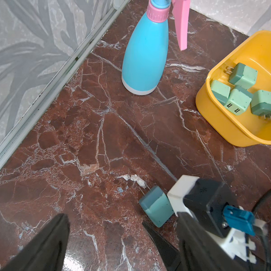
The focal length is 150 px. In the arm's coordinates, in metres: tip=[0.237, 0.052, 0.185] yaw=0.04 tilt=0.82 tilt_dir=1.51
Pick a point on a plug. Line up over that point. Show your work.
Plug: at (156, 206)
Where the gripper would land: (111, 203)
Gap right in the image: about 0.070 m
Gap up in the image: about -0.003 m
Image right, in the arm's axes = (cos(yaw), sin(yaw)) = (cos(0.04), sin(0.04)) = (0.999, 0.040)
Image up, in the arm's axes = (-sin(yaw), cos(yaw)) = (-0.040, 0.999)
Move = gap right * image right + gap up * image up = 0.070 * (0.999, 0.040) + (-0.003) * (-0.040, 0.999) = (0.070, 0.000) m
Target = tip + move = (0.237, 0.052) + (0.070, 0.000) = (0.307, 0.052) m
Length of the move = sqrt(0.070^2 + 0.000^2) = 0.070 m
Lined up to begin with (within 0.02 m)? 0.070 >= 0.02, so no
